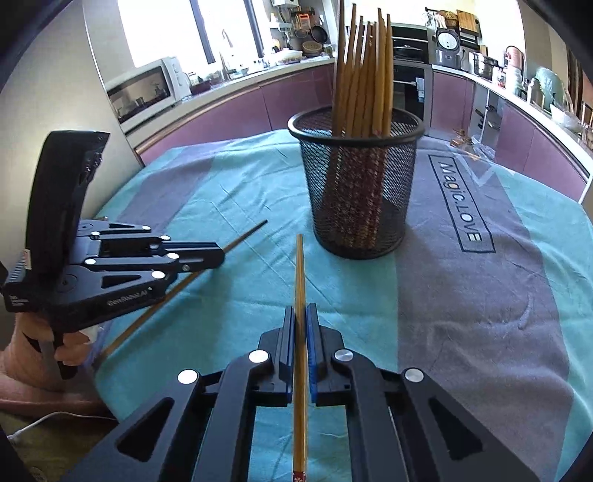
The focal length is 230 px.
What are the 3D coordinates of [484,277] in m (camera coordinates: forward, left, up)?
(0.134, -0.147, -0.017)

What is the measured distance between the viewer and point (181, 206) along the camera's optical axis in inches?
10.55

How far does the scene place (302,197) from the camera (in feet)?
0.757

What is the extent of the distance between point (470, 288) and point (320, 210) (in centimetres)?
12.9

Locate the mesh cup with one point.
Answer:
[358,193]

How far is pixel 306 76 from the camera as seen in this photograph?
1.251 m

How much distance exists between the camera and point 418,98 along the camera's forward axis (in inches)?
61.33

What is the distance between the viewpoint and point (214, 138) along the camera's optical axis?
77.4cm

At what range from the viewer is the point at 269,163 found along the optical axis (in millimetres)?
286

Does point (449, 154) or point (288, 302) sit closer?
point (288, 302)

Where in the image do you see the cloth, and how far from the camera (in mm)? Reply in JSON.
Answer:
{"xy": [482, 297], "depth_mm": 126}

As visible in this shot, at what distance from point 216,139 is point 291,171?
71.0 cm

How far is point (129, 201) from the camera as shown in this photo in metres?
0.329

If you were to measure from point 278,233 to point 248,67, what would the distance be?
190.1cm

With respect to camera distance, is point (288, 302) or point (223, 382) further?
point (288, 302)

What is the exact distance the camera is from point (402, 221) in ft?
0.509

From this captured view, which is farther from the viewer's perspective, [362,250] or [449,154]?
[449,154]

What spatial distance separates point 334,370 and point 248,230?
165 millimetres

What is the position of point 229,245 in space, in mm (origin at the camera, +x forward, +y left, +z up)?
(202, 63, 10)
